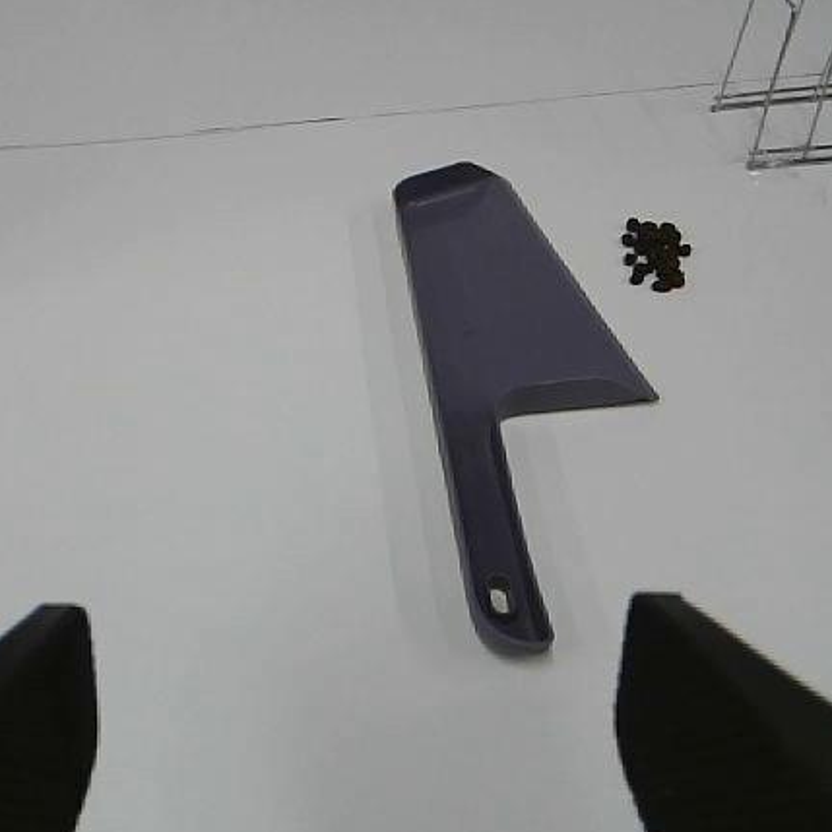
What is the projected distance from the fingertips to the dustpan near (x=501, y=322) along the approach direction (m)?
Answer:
0.404
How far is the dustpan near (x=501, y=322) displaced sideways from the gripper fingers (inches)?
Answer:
3.4 right
